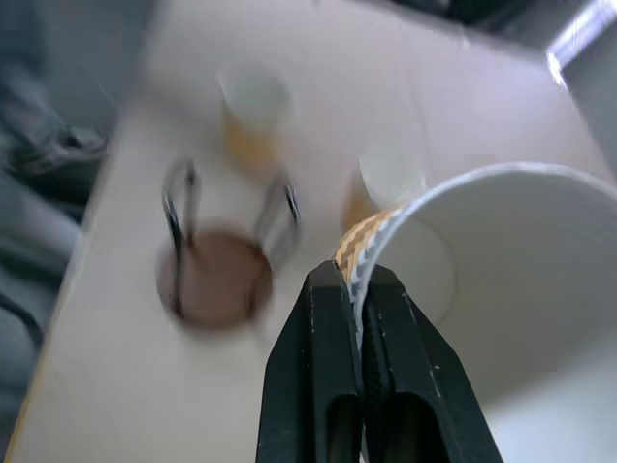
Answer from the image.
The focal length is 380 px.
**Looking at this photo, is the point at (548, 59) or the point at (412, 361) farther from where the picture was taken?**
The point at (548, 59).

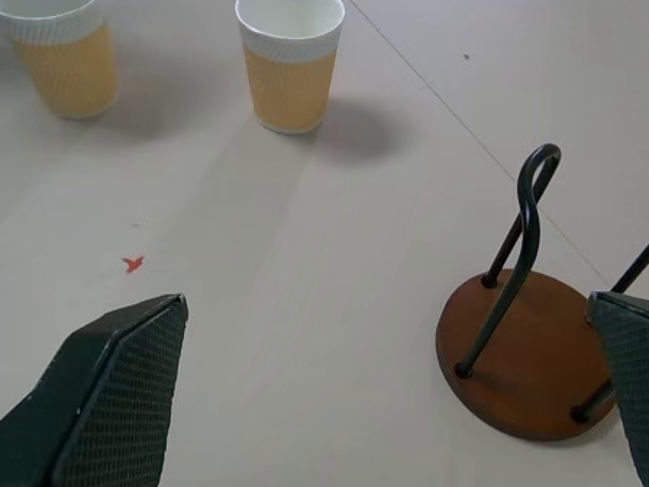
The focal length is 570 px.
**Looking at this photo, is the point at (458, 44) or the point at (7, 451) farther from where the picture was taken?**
The point at (458, 44).

